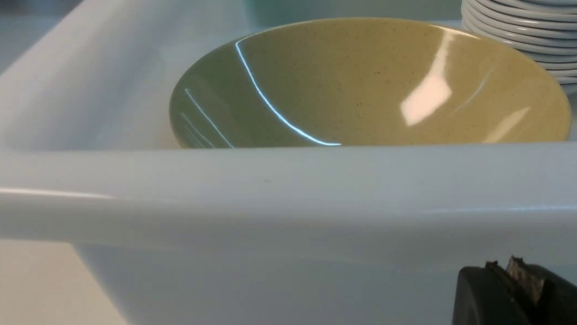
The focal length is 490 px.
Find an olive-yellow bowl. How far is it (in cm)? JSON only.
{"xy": [370, 84], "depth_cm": 37.6}
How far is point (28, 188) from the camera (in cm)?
13.6
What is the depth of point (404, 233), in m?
0.126
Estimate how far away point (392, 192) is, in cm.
13.0
